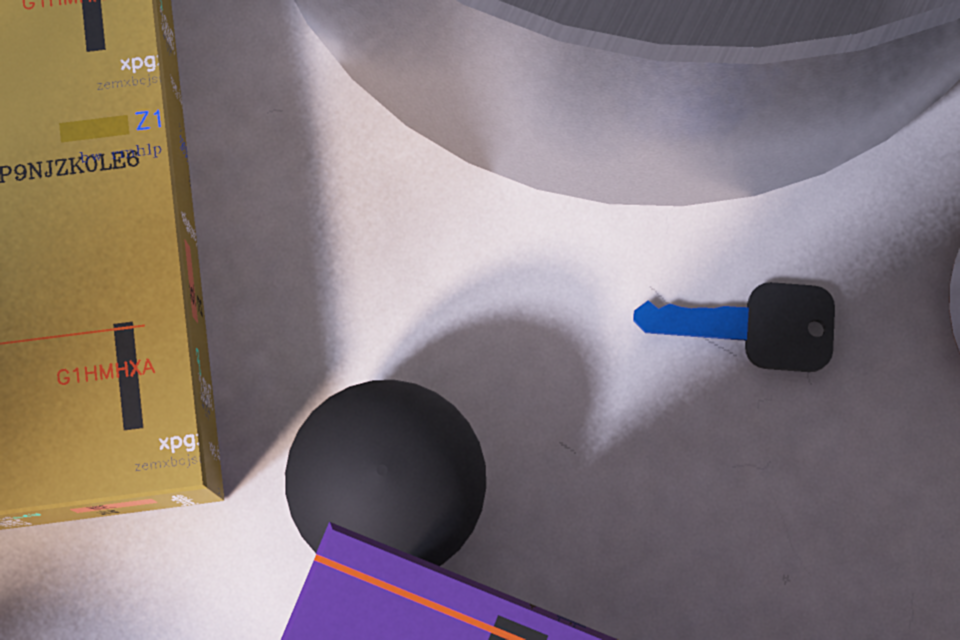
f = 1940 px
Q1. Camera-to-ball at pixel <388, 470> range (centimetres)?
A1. 39.0

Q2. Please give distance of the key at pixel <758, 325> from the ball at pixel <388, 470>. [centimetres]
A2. 9.8

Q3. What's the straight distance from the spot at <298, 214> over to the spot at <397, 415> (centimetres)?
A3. 6.9

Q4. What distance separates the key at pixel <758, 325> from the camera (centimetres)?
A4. 43.7

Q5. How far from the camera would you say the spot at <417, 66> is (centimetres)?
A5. 39.0

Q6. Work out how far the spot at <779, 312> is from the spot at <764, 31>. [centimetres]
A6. 6.6

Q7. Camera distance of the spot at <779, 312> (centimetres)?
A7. 43.7

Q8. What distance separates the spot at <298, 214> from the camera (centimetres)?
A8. 44.3

